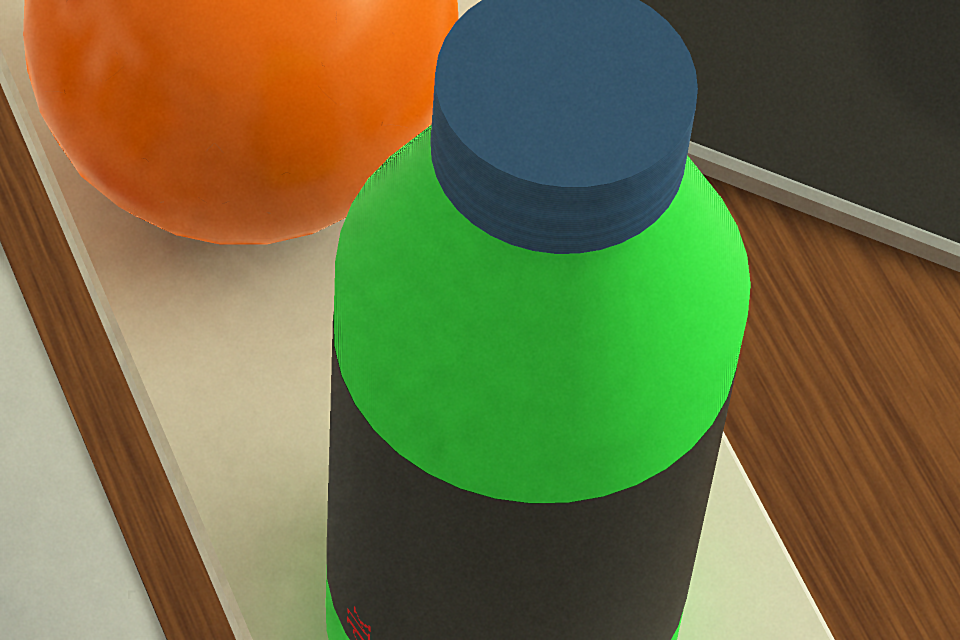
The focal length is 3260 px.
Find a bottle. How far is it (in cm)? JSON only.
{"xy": [533, 342], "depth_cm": 38.2}
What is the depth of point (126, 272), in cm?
50.6
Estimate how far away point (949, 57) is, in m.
0.694
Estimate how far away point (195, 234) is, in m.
0.488
